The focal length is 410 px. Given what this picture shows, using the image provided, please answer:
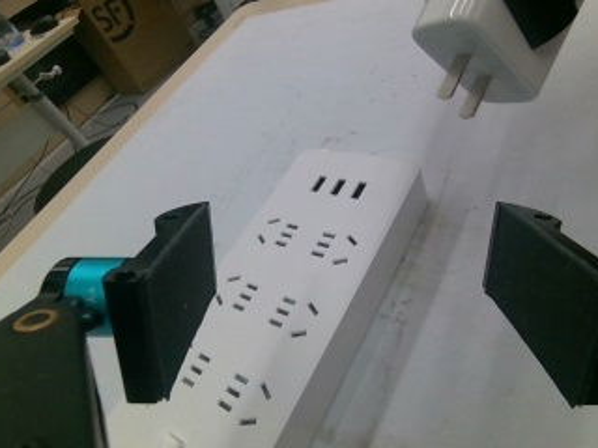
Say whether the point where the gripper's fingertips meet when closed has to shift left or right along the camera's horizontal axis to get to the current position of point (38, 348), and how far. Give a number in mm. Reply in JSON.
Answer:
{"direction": "left", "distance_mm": 52}

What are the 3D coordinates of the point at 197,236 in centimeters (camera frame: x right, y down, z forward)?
(-2.4, 0.3, 9.8)

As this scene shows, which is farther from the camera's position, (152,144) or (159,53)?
(159,53)

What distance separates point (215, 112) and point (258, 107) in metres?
0.054

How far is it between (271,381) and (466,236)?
0.130 m

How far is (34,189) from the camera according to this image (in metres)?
2.035

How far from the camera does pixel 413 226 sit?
0.233m

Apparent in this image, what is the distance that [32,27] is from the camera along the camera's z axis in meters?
1.353

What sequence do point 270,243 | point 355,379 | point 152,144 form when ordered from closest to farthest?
1. point 355,379
2. point 270,243
3. point 152,144

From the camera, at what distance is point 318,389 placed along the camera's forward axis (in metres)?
0.179

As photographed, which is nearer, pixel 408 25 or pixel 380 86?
pixel 380 86

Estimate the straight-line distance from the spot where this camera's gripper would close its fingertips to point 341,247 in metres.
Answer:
0.099

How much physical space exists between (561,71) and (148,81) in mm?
2554

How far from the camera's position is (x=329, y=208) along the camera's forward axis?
0.234m

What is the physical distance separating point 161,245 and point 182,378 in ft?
0.438

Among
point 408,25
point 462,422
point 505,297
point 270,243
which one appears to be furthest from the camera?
point 408,25

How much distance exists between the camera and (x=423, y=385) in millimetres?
181

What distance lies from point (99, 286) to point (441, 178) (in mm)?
223

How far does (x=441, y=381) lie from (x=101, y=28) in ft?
8.512

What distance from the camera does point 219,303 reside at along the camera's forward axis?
21.9cm

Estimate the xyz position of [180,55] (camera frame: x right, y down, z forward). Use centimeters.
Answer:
(-76.0, -108.6, 262.6)

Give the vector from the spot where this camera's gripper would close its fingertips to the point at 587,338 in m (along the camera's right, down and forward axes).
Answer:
(0.039, 0.014, -0.041)

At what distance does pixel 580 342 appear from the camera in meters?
0.074

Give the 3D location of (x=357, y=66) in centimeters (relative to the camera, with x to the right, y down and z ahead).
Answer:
(5.7, -15.2, 38.8)

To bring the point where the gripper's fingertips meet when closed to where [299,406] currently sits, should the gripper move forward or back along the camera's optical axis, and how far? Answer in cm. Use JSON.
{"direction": "forward", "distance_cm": 5.6}

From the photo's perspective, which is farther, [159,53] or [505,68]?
[159,53]

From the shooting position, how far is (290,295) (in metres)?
0.203
